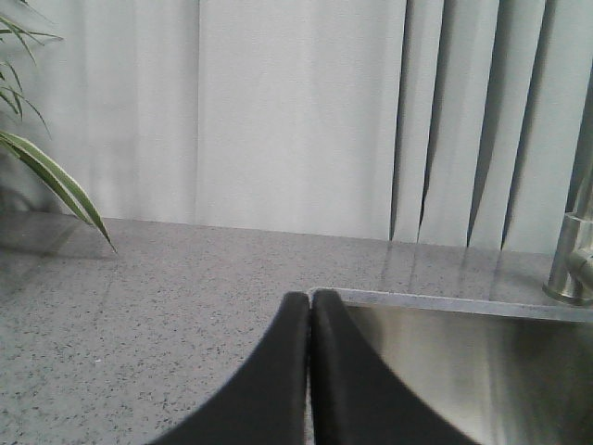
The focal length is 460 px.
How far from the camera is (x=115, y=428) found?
26.6 cm

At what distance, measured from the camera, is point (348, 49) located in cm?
57.6

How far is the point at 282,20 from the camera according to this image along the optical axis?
22.22 inches

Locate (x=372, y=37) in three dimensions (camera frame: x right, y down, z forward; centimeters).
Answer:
(11.3, -20.7, 56.9)

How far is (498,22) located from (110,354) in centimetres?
55.0

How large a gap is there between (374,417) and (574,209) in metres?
0.518

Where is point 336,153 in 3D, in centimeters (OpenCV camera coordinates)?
(7.4, -6.8, 62.2)

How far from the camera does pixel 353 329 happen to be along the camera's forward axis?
89 millimetres

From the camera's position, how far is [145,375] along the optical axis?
312 mm

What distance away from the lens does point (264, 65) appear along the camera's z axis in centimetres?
58.5

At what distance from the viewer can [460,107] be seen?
22.89 inches

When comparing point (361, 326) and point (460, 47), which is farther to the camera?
point (460, 47)

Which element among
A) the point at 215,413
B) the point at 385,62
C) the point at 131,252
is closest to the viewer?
the point at 215,413

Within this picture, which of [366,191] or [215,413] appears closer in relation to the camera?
[215,413]

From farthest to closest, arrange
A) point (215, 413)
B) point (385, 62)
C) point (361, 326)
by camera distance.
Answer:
1. point (385, 62)
2. point (361, 326)
3. point (215, 413)

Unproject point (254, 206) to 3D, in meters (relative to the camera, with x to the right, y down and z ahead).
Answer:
(-0.040, 0.005, 0.643)

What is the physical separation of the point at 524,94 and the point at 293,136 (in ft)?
0.969

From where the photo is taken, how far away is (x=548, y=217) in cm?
62.0

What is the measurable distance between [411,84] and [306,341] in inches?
21.71

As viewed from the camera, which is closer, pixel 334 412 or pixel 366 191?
pixel 334 412

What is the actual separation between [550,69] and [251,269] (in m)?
0.448

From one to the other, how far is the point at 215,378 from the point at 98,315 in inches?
5.11

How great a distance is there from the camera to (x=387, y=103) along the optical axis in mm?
595
